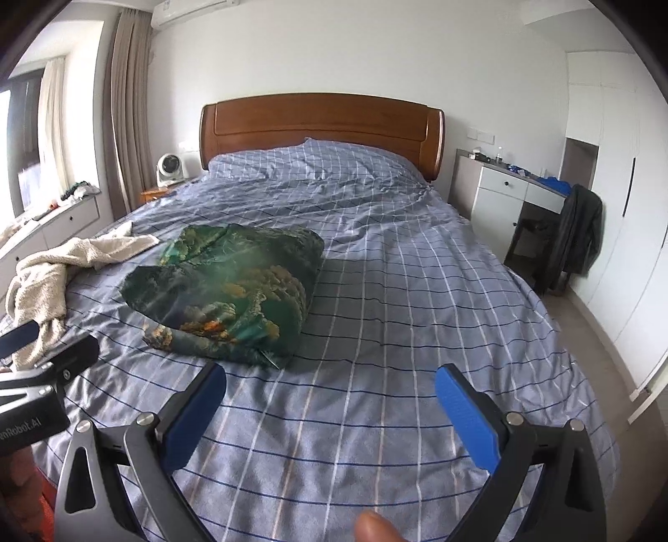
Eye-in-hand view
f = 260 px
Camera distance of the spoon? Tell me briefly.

I can't answer that: there isn't a spoon in the photo.

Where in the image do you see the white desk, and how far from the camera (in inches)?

514,192, 51.0 in

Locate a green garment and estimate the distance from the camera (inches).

234,292, 12.8 in

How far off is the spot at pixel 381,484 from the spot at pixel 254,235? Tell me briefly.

roughly 17.1 in

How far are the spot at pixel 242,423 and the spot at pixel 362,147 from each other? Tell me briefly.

roughly 62.5 in

